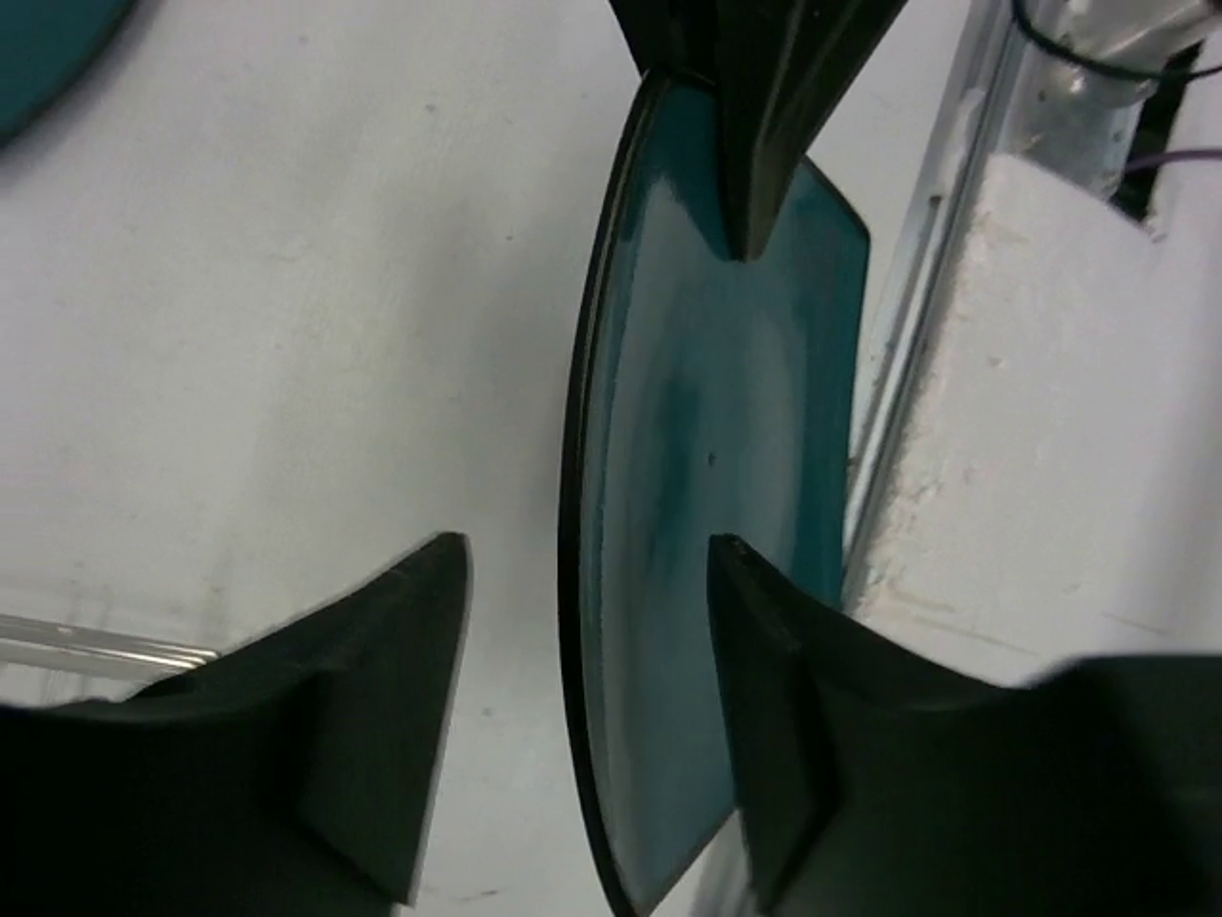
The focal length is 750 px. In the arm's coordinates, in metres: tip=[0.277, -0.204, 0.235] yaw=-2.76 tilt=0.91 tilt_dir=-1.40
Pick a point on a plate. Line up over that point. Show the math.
Plate: at (707, 440)
Where the gripper would land: (586, 550)
Error right in the picture ≈ 0.035 m
Error up in the picture ≈ 0.023 m
Picture right, in the arm's axes = (cos(yaw), sin(yaw)) = (cos(-2.76), sin(-2.76)) = (-0.928, -0.372)
Picture up, in the arm's axes = (-sin(yaw), cos(yaw)) = (0.372, -0.928)
Move = error right * picture right + error up * picture up = 0.035 * (-0.928, -0.372) + 0.023 * (0.372, -0.928) = (-0.024, -0.034) m
Goal = tip + move = (0.277, -0.204) + (-0.024, -0.034) = (0.253, -0.238) m
Distance to move = sqrt((-0.024)^2 + (-0.034)^2) = 0.042 m
Lined up already (within 0.02 m)? 0.042 >= 0.02, so no
